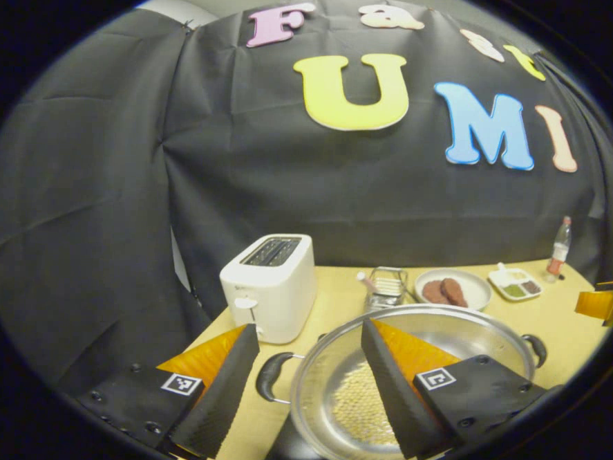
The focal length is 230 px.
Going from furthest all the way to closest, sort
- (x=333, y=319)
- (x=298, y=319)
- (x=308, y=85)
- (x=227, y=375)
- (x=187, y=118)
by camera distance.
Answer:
(x=187, y=118) → (x=308, y=85) → (x=333, y=319) → (x=298, y=319) → (x=227, y=375)

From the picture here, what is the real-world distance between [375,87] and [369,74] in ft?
0.20

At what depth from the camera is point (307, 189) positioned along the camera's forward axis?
66.0 centimetres

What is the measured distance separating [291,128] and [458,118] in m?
0.54

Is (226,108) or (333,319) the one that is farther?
(226,108)

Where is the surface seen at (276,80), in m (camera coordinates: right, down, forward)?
(-0.094, -0.552, 0.560)

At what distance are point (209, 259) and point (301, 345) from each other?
22.25 inches

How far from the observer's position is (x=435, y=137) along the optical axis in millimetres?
532

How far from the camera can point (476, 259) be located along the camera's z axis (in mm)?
595

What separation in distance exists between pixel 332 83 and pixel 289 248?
576 millimetres

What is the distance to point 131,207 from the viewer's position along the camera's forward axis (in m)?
0.52

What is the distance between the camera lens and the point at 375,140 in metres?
0.57

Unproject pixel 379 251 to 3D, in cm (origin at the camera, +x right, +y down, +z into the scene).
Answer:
(23.3, 7.8, 68.0)

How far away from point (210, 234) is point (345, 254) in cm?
48.8

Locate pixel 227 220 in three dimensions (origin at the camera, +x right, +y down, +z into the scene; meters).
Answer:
(-0.280, -0.039, 0.742)

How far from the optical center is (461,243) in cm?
59.8

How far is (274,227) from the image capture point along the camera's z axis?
2.375 feet

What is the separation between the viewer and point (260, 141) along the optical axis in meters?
0.63

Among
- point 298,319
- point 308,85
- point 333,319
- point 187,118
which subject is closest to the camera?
point 298,319

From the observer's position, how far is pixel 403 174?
23.19 inches

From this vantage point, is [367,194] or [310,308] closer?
[310,308]

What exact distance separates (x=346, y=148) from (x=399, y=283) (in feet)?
1.44

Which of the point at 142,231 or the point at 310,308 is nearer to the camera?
the point at 310,308
